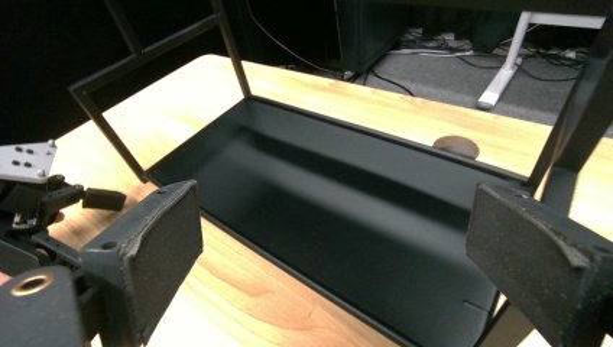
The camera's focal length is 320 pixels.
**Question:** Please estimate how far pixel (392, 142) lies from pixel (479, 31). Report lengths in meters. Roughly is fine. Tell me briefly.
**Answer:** Pixel (479, 31) lies at a distance from pixel (392, 142) of about 1.69 m.

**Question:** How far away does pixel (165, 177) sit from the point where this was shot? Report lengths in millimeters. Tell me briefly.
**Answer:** The range from the camera to pixel (165, 177) is 335 mm.

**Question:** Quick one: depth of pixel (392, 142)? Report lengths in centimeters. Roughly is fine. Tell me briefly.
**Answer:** Along the camera's viewing axis, pixel (392, 142) is 32 cm out.

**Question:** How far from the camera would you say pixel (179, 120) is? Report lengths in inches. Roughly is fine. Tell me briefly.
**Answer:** From where the picture was taken, pixel (179, 120) is about 17 in away.

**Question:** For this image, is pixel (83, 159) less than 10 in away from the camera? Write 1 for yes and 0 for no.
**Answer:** 0

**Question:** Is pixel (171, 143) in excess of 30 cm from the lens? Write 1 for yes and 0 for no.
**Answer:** 1

